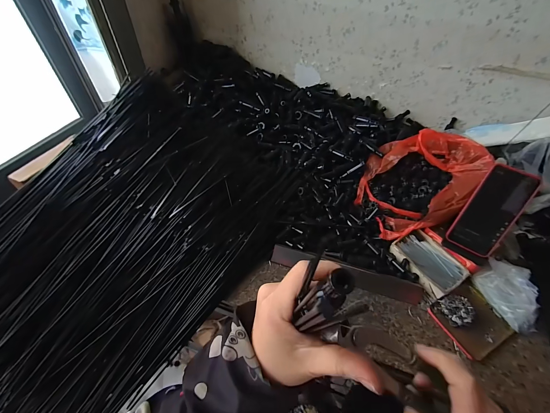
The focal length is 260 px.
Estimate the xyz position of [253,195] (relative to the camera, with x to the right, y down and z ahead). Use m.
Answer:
(-0.048, -0.024, 0.565)

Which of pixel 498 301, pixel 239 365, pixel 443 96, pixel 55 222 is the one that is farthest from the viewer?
pixel 443 96

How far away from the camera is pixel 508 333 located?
467mm

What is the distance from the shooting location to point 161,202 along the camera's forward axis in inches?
20.13

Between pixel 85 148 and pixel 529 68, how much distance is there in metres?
0.996

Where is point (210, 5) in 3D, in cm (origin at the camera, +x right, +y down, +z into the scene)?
(-18.7, -58.2, 75.5)

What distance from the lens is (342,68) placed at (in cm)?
75.1

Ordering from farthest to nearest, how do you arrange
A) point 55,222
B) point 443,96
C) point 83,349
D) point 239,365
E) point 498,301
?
1. point 443,96
2. point 498,301
3. point 55,222
4. point 83,349
5. point 239,365

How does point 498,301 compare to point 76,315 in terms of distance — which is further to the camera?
point 498,301

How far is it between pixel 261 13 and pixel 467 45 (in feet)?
1.748

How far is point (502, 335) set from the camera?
463 mm

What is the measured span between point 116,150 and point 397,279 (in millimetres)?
605

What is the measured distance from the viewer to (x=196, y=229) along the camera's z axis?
0.503 meters

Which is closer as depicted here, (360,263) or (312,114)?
(360,263)

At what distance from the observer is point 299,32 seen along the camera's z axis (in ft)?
2.386

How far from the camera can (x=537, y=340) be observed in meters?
0.458

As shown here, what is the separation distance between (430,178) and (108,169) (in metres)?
0.699

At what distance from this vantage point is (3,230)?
41.2 cm

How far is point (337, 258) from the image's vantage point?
52.8 cm

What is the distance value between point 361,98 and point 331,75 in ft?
0.367

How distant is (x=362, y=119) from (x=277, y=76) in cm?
31.1

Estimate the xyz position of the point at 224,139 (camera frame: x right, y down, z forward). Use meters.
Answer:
(-0.124, -0.165, 0.640)

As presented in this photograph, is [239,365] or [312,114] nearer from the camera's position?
[239,365]
